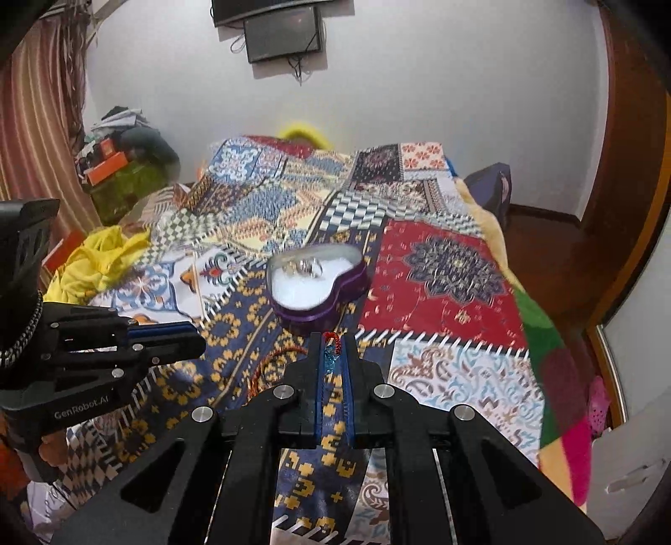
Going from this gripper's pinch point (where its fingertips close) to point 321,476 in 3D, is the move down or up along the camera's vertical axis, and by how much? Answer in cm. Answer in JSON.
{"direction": "down", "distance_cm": 8.4}

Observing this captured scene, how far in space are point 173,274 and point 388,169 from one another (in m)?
0.582

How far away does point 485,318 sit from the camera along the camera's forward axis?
7.73 inches

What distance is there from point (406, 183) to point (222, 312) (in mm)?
530

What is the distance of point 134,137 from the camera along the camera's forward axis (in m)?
1.109

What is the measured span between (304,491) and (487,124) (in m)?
1.635

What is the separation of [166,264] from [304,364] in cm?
28.1

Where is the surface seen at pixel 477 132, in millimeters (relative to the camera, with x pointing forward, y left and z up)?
(1103, -841, 812)

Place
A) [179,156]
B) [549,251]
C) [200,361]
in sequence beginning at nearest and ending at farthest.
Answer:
[200,361]
[549,251]
[179,156]

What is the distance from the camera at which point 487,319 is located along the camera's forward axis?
0.195 meters

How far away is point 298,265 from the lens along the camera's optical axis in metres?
0.261

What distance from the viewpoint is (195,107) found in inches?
47.22

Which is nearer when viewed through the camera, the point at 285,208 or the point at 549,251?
the point at 285,208

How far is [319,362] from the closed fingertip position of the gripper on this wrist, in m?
0.033

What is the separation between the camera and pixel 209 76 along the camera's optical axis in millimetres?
1062

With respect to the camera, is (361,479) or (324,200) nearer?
(361,479)

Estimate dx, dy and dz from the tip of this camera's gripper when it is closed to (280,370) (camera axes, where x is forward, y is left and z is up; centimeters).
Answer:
(6.7, 3.8, -3.8)

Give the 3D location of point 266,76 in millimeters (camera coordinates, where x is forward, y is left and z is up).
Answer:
(1070, 328, 1094)

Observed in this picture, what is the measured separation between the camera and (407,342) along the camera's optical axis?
0.618 ft

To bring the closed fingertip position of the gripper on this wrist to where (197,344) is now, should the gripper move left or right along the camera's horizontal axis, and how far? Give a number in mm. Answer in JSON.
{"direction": "left", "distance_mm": 85}

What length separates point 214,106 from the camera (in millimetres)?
1198

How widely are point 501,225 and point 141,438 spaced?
61.23 inches

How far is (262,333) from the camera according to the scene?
229mm

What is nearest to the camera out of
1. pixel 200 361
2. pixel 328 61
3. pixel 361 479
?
pixel 361 479

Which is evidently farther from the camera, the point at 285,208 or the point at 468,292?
the point at 285,208

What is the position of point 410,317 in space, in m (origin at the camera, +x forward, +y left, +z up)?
(0.209, -0.070, -0.034)

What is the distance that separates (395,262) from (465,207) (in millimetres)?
291
